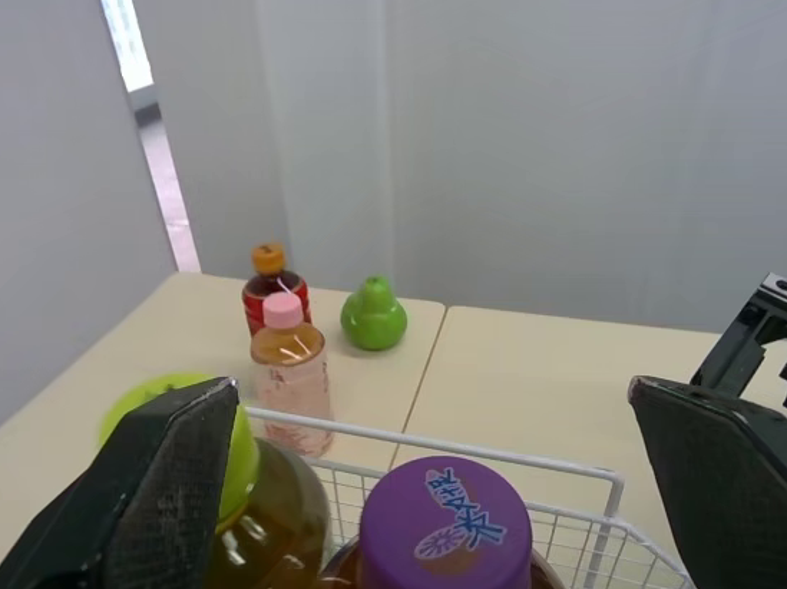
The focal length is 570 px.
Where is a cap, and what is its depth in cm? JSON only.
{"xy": [445, 525], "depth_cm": 8.7}
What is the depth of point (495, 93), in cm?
81.2
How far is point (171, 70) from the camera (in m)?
0.747
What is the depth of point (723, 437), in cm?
7.5
